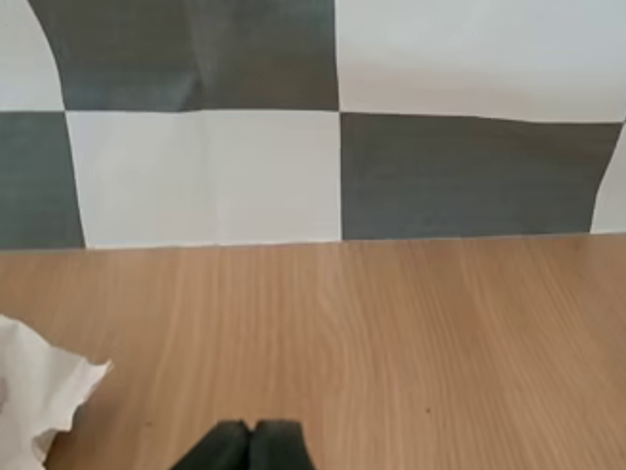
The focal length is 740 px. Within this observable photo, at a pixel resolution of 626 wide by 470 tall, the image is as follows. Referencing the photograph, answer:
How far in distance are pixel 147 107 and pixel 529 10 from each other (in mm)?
212

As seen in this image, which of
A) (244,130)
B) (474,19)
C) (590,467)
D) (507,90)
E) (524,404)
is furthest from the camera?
(244,130)

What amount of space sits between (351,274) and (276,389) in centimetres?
10.4

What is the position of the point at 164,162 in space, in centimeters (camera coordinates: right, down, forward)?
(-8.6, -4.2, 43.4)

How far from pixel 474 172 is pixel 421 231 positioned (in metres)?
0.051

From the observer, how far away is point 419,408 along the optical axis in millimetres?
332

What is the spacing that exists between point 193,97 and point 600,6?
0.221 meters

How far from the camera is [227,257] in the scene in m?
0.445

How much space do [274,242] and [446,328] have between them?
0.420 ft

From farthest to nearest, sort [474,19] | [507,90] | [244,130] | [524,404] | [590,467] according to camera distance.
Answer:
[244,130] → [507,90] → [474,19] → [524,404] → [590,467]

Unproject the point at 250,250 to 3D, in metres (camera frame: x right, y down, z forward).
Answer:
(-0.038, 0.009, 0.452)

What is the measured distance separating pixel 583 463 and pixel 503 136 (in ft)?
0.630

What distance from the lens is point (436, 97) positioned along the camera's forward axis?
1.324 ft

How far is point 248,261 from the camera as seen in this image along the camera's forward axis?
0.441 meters

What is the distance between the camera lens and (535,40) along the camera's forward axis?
1.248ft

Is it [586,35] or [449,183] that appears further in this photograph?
[449,183]

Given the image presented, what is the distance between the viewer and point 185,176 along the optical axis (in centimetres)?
43.8

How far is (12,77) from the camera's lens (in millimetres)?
411

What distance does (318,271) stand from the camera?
17.00 inches

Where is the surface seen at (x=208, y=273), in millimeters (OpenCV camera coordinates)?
(-60, 22, 431)

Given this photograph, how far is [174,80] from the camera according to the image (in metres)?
0.407

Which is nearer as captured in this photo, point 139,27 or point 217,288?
point 139,27
